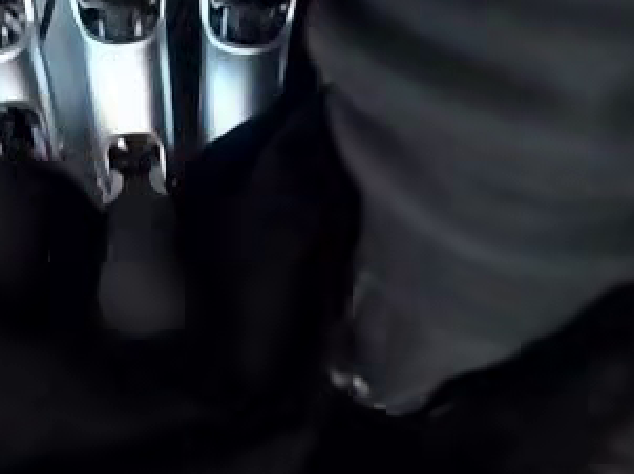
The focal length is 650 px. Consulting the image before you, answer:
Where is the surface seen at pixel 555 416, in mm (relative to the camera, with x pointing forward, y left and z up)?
(115, -38, -29)

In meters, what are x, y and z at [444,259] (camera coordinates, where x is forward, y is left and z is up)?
(0.078, -0.014, -0.003)

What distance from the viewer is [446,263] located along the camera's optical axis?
0.257 ft

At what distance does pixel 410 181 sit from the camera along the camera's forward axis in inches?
2.76

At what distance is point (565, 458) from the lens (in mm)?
117

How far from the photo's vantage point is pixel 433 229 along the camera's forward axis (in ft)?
0.243

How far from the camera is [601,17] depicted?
0.052 meters

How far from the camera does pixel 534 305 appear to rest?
0.269 feet

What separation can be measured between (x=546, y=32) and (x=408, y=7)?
0.036 feet

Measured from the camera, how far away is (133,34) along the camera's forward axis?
8.6cm

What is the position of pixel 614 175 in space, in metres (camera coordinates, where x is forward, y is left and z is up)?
(0.064, -0.025, 0.005)

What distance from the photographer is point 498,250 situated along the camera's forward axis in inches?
2.91

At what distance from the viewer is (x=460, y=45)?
5.8 centimetres
